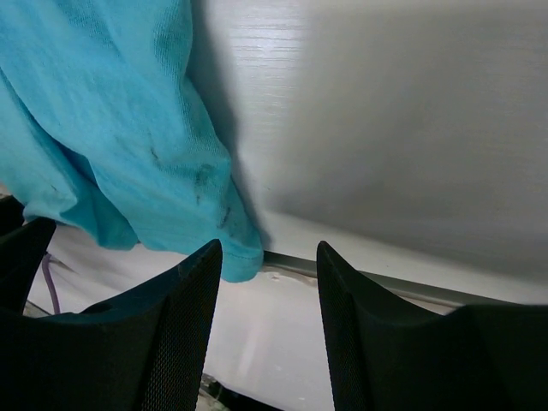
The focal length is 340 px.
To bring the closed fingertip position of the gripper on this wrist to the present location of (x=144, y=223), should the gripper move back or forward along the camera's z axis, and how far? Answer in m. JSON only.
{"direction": "forward", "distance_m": 0.063}

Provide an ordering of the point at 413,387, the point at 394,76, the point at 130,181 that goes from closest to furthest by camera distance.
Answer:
the point at 413,387 < the point at 394,76 < the point at 130,181

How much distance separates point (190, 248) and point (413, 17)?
0.176 metres

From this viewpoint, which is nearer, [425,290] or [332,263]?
[332,263]

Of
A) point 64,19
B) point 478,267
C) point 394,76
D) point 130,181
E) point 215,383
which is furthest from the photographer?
point 215,383

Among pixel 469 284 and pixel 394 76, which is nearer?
pixel 394 76

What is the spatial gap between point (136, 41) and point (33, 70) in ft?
0.239

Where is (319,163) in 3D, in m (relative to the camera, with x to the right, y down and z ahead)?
(0.015, -0.015, 0.134)

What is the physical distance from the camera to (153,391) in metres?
0.073

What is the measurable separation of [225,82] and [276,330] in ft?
0.766

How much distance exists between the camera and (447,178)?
0.118 meters

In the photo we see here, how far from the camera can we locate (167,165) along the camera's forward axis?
141 mm

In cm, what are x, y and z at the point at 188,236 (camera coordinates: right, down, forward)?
(-5.7, 2.1, 20.6)

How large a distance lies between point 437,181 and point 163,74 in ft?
0.332

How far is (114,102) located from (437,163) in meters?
0.123

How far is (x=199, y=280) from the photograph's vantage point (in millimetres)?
109

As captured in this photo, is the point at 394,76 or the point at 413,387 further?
the point at 394,76

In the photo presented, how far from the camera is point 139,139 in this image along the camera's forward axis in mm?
130

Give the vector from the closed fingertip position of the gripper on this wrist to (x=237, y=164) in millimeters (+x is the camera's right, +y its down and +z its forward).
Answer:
(-14, -36, 3)

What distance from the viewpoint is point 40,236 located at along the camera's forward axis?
0.801 feet

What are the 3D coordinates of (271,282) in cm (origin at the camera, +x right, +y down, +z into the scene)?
(-0.7, 5.0, 21.4)

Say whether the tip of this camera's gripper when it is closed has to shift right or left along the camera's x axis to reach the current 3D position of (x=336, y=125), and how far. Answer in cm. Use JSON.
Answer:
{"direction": "right", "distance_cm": 2.5}

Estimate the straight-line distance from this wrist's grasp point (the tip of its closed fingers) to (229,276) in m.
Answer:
0.058

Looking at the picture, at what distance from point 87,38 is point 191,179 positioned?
2.52 inches

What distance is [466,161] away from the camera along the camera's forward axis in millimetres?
110

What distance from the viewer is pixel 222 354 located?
1.503 ft

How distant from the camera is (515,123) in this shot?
0.095 meters
